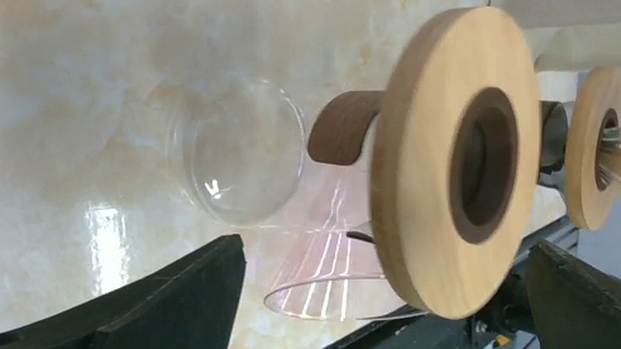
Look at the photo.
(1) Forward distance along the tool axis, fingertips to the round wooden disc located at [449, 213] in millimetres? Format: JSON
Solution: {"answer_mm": 24}
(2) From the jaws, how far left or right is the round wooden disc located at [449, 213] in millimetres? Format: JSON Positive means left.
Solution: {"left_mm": -24}
